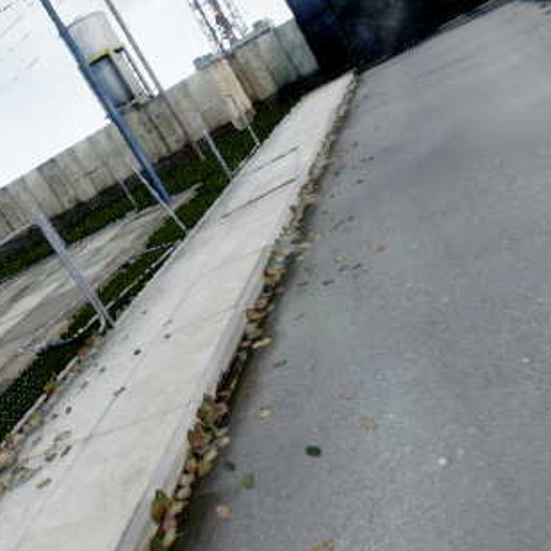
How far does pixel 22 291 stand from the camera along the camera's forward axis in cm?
1849

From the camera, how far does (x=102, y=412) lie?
6817 mm

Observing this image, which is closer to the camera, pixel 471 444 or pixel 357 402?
pixel 471 444

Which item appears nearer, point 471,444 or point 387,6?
point 471,444

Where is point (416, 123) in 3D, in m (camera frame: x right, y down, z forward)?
(3.00, -3.28, 11.92)

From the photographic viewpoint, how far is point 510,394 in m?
4.07

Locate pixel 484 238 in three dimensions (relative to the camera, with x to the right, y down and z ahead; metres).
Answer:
(2.21, -0.44, 6.13)

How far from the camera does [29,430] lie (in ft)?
24.7

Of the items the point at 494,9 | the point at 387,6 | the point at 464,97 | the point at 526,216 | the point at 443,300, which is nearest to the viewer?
the point at 443,300

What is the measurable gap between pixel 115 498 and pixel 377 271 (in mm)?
3594

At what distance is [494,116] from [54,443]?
27.1ft

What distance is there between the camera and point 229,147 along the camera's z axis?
2172 centimetres

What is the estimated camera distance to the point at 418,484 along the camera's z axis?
3.85 metres

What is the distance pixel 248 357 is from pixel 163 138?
23039mm

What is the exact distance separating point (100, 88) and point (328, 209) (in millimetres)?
10945

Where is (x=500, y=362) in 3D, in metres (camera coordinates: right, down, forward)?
(1.65, 0.61, 4.39)

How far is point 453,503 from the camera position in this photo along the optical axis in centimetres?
359

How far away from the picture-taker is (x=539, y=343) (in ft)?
14.3

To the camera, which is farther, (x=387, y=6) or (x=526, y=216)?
(x=387, y=6)

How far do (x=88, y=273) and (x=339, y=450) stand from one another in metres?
12.1

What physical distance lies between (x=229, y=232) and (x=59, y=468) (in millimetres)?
5905

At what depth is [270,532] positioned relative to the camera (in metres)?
4.16

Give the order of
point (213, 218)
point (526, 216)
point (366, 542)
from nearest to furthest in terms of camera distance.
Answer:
point (366, 542), point (526, 216), point (213, 218)
